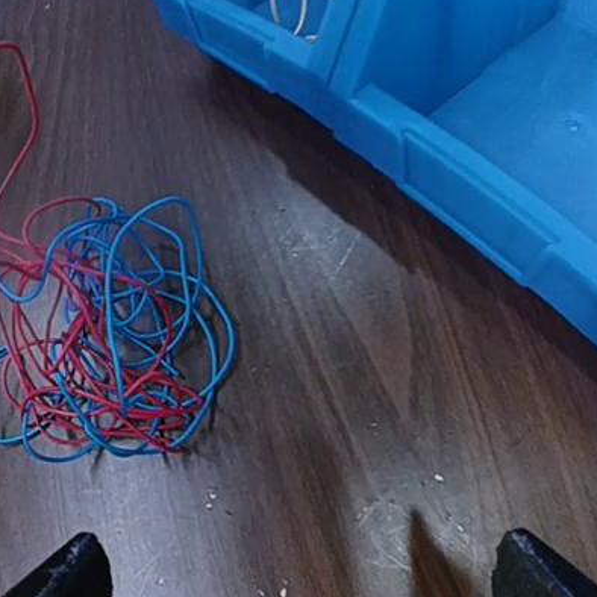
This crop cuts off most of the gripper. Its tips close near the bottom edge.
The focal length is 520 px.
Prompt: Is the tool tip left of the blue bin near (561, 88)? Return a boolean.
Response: true

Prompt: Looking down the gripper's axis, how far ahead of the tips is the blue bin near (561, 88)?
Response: 22.3 cm

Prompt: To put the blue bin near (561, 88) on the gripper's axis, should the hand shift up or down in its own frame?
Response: up

